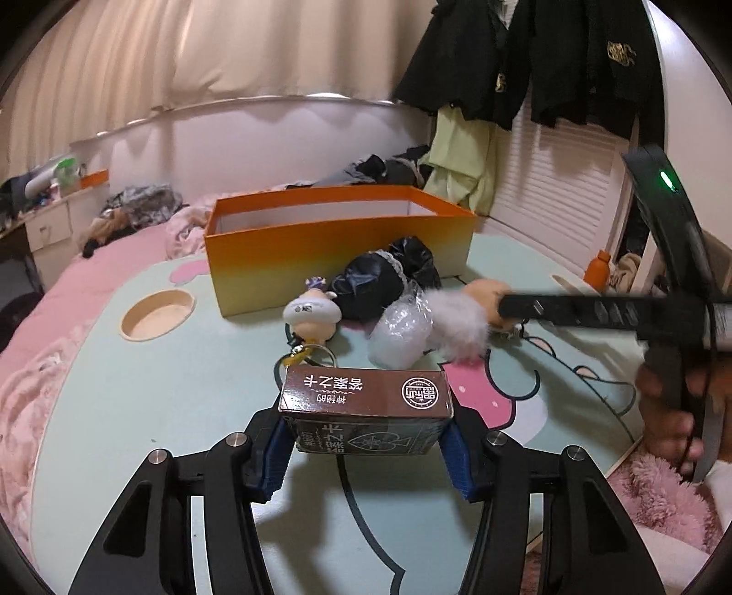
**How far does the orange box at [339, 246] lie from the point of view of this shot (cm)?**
20.5 centimeters

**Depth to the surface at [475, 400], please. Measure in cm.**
14.9 centimeters

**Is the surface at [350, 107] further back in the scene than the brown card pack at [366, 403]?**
Yes

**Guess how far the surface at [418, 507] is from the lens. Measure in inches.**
3.9 inches

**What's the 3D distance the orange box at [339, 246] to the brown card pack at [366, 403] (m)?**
0.142 meters

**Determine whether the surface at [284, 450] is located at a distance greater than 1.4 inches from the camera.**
Yes

